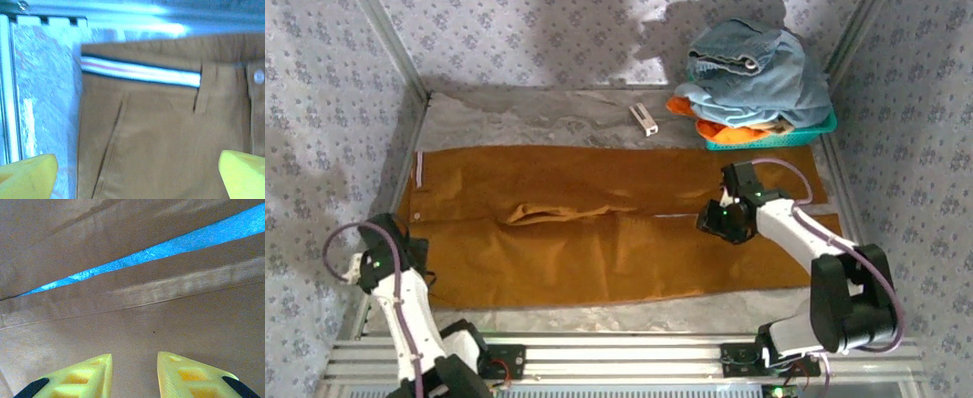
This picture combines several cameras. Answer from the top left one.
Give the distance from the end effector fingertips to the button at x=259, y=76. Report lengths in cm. 23.2 centimeters
